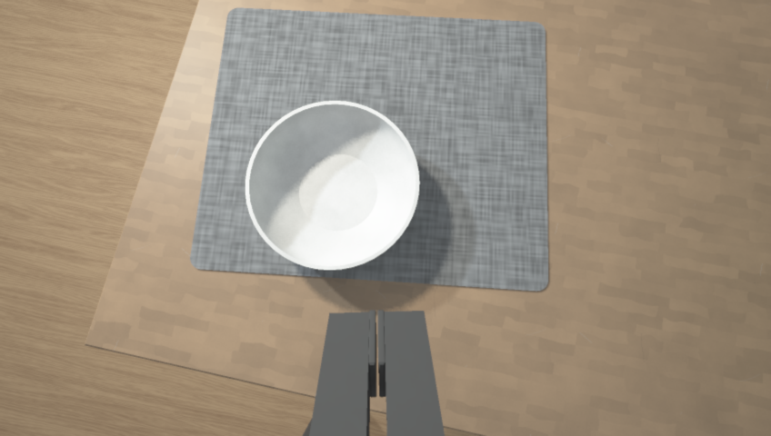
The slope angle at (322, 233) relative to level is 24 degrees.
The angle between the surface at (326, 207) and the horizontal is 0 degrees.
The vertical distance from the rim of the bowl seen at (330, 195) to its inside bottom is 1.3 inches.
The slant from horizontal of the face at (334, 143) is 26 degrees.
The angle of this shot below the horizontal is 81 degrees.
